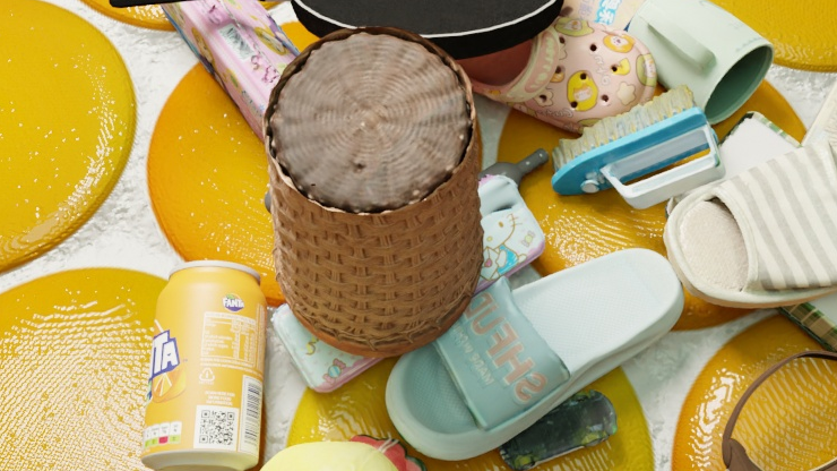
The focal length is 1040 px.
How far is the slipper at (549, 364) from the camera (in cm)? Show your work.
Edge pixels: (399, 434), (665, 257)
Physical size across the view ≈ 23.3 cm
Size in the image = √((665 − 399)² + (434 − 257)²) = 320 px
Depth = focal length × physical size / size in the image = 1040 × 23.3 / 320 = 75.7 cm
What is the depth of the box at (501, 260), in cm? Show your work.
Edge pixels: (292, 357), (529, 208)
Physical size across the view ≈ 21.1 cm
Size in the image = √((529 − 292)² + (357 − 208)²) = 280 px
Depth = focal length × physical size / size in the image = 1040 × 21.1 / 280 = 78.4 cm
